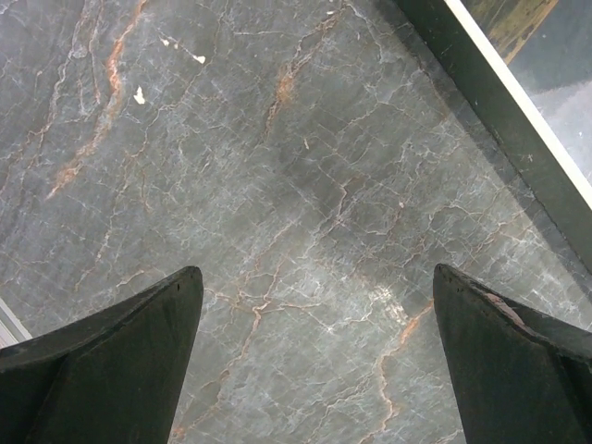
Say whether the spot at (351, 28) sits closer to the lens than the spot at (122, 409) does. Answer yes or no. Answer: No
which is deeper the spot at (245, 416) or the spot at (559, 358) Answer: spot at (245, 416)
The spot at (465, 22) is it farther from camera than the spot at (68, 149)? Answer yes or no. Answer: No
